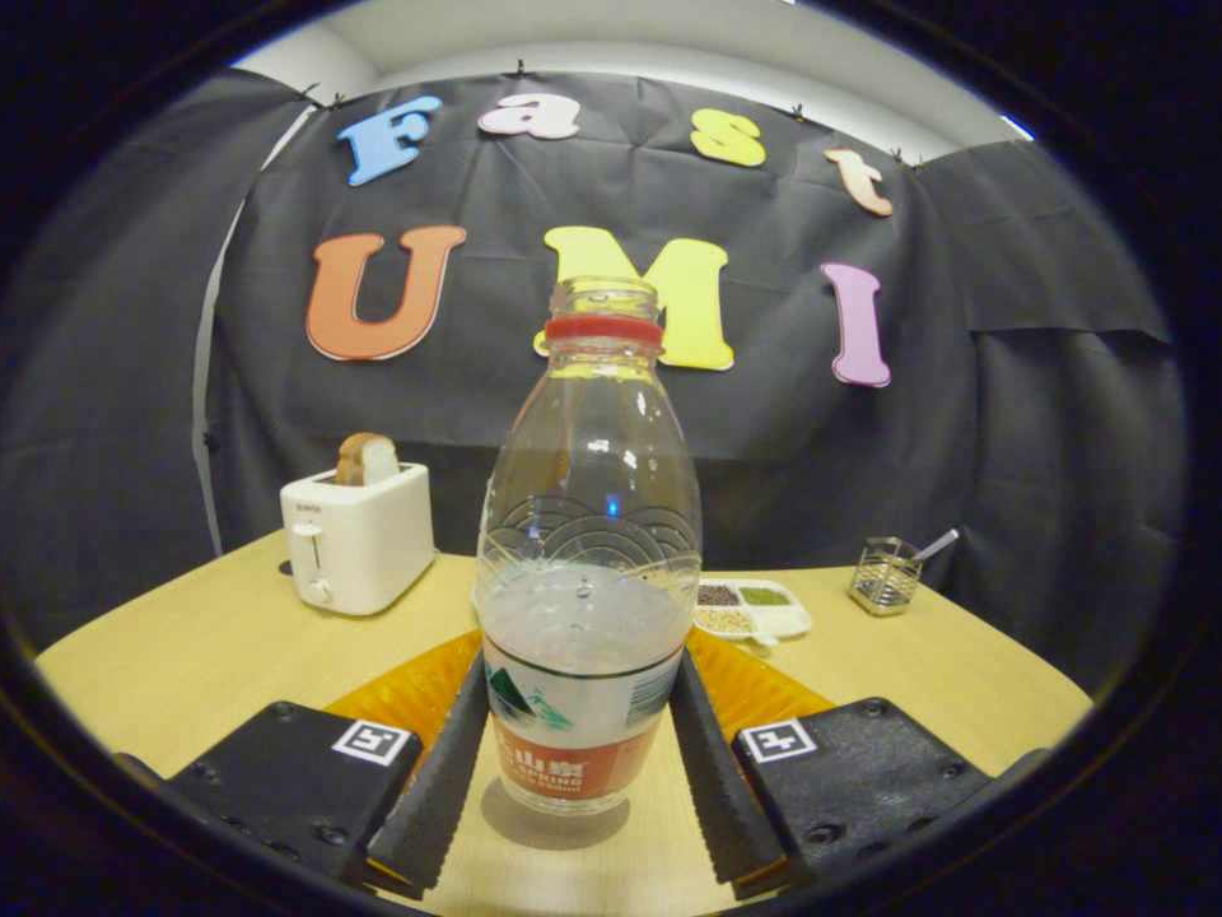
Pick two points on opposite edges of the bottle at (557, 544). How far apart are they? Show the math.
Real span ≈ 5.4 cm
Edge pixels: (479, 538), (700, 555)
Span in pixels = √((700 − 479)² + (555 − 538)²) = 222 px
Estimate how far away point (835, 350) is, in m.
0.667
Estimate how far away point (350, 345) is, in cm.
61.6
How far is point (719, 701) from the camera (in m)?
0.087
